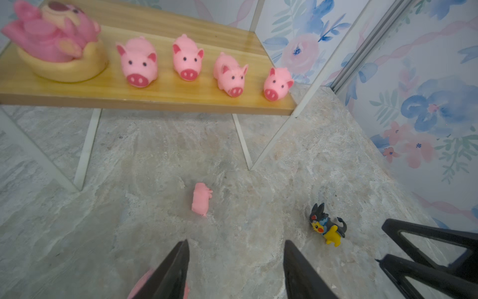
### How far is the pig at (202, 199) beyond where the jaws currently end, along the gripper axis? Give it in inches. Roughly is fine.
5

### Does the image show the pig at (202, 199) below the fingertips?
no

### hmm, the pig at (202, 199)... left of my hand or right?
left

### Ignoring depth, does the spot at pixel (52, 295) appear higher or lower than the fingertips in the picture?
lower

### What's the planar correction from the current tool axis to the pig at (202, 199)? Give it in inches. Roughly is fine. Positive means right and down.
-2, 4

